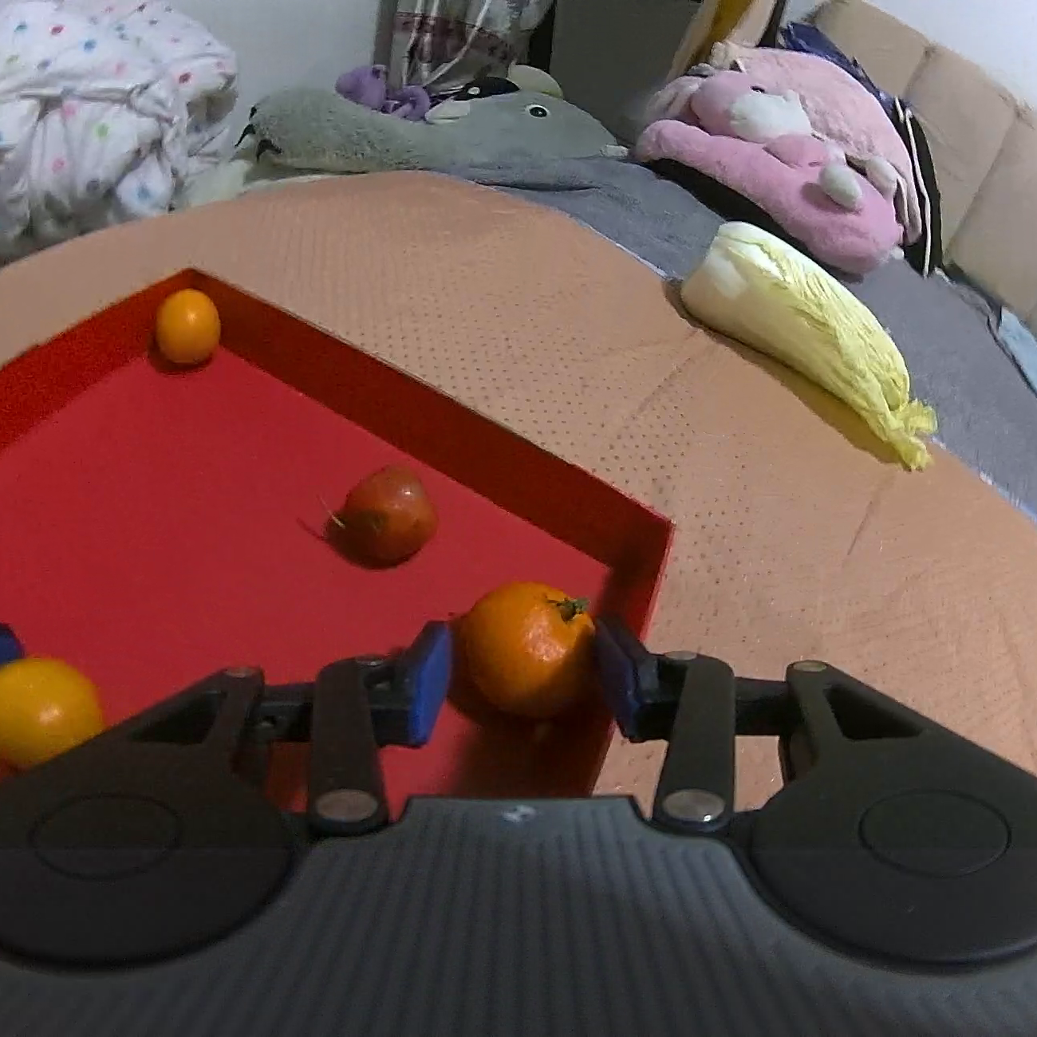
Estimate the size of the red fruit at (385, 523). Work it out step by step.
True size ≈ 2.9 cm
Opposite edges: (360, 482), (406, 558)
Apparent size = √((406 − 360)² + (558 − 482)²) = 89 px
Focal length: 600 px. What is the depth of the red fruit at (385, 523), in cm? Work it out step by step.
Distance from the camera = focal length × true size ÷ apparent size = 600 × 2.9 ÷ 89 = 19.6 cm
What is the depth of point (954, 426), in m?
0.455
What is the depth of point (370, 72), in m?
0.986
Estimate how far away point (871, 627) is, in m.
0.236
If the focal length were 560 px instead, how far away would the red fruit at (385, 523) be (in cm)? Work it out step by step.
Distance from the camera = focal length × true size ÷ apparent size = 560 × 2.9 ÷ 89 = 18.2 cm
